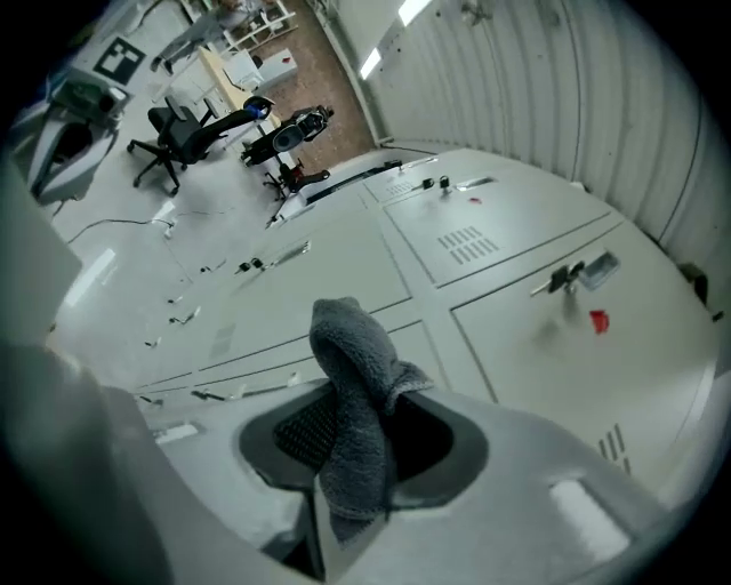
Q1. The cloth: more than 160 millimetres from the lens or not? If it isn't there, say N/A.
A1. No

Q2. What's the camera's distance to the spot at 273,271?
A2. That's 358 millimetres.

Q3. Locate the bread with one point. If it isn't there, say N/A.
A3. N/A

